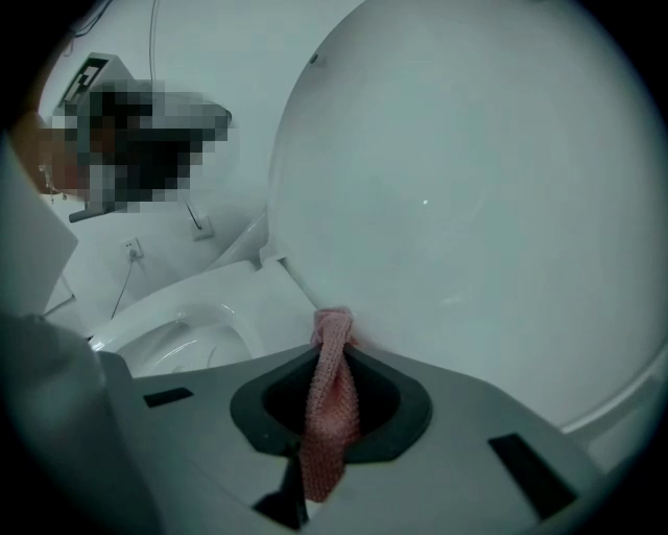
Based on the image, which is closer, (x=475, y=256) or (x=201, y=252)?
(x=475, y=256)

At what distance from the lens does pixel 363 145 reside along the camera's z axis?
0.352ft

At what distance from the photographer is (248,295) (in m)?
0.184

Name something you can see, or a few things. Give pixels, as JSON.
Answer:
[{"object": "pink cloth", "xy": [330, 413]}]

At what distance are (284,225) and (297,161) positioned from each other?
0.088m

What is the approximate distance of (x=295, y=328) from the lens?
141 mm

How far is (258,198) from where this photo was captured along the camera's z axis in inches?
25.56

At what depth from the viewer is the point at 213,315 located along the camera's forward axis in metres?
0.172

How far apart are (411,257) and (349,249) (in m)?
0.055

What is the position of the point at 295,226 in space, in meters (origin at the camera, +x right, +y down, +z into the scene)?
(-0.049, -0.053, 0.197)

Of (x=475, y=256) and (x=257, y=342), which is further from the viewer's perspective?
(x=257, y=342)

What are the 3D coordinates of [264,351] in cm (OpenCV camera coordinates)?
(-6.4, 7.7, 12.8)

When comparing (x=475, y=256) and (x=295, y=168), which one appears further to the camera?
(x=295, y=168)

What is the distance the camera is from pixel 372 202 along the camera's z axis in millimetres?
111

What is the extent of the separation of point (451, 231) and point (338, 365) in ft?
0.349

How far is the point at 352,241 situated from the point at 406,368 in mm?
99

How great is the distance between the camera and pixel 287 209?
0.205 metres

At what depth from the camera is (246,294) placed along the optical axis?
186mm
